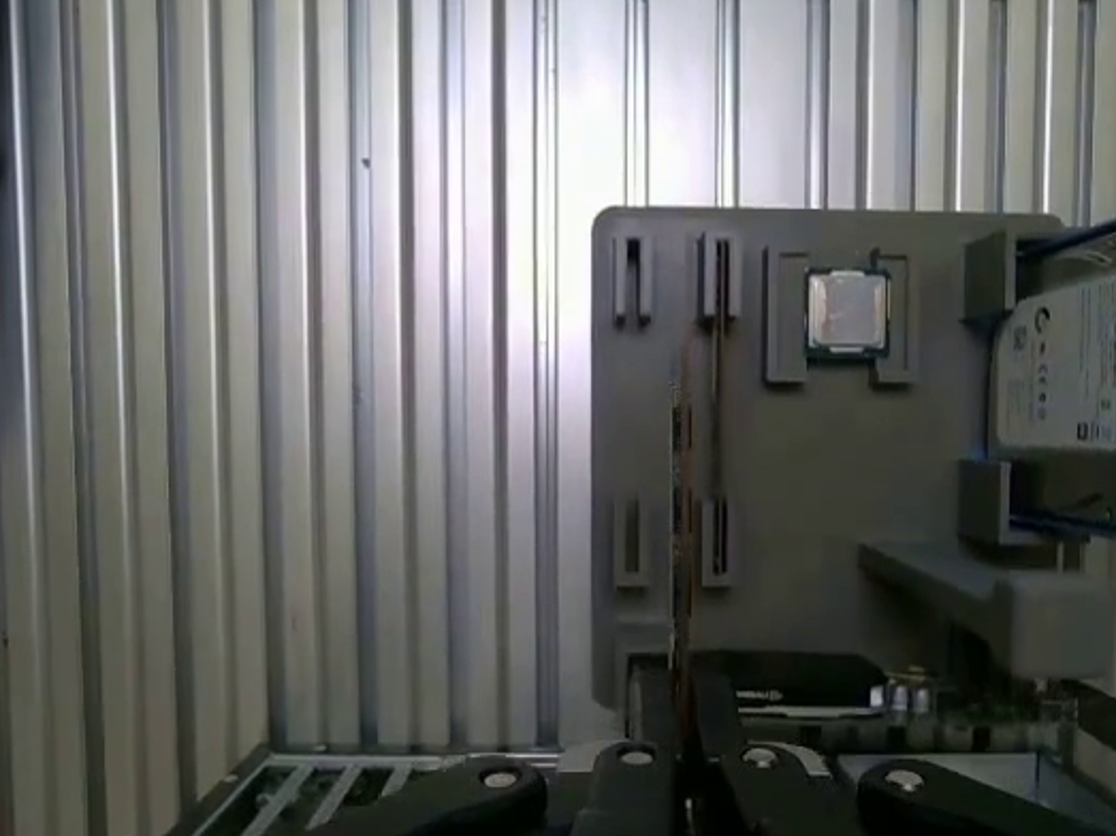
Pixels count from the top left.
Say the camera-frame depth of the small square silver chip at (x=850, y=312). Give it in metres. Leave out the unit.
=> 0.345
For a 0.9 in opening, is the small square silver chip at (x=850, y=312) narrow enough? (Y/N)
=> N
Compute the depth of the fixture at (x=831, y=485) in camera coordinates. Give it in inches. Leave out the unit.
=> 14.1
